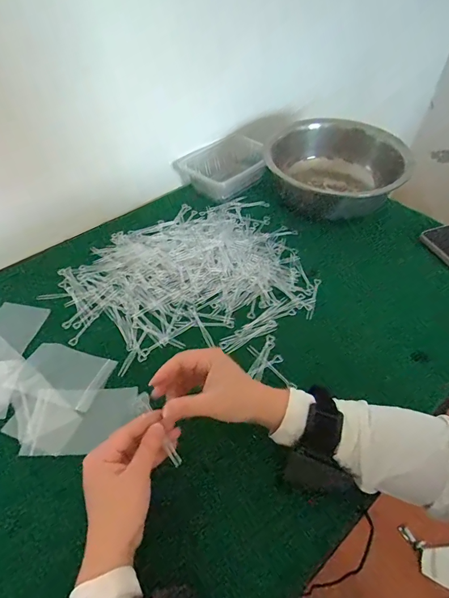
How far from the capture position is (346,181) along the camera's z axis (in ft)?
2.44

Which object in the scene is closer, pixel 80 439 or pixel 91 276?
pixel 80 439

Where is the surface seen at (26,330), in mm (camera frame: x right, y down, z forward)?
(-282, 45, 509)

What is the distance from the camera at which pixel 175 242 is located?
0.61 m

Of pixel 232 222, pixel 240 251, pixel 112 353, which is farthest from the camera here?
pixel 232 222

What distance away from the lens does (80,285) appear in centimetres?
57.1

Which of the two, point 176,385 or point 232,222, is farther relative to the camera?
point 232,222

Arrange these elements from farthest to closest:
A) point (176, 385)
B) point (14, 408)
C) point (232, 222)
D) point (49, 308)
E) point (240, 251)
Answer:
point (232, 222), point (240, 251), point (49, 308), point (14, 408), point (176, 385)

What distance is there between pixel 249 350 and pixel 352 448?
18.3 centimetres

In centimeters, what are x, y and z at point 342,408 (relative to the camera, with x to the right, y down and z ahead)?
(12.3, 11.4, 37.2)

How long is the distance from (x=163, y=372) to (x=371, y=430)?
220mm

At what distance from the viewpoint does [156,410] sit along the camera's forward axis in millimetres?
365

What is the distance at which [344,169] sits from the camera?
2.411ft

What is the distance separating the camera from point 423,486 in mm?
345

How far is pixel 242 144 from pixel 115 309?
451 mm

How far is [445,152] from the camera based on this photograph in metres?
1.33

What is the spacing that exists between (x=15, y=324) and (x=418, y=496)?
54.0 cm

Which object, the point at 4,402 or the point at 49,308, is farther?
the point at 49,308

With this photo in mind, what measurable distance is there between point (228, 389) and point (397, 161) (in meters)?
0.56

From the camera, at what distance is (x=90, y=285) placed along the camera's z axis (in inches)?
22.43

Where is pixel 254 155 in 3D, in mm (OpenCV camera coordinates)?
(64, -303, 752)

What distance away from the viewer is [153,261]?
587 millimetres

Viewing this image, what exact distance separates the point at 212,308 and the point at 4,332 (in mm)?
294
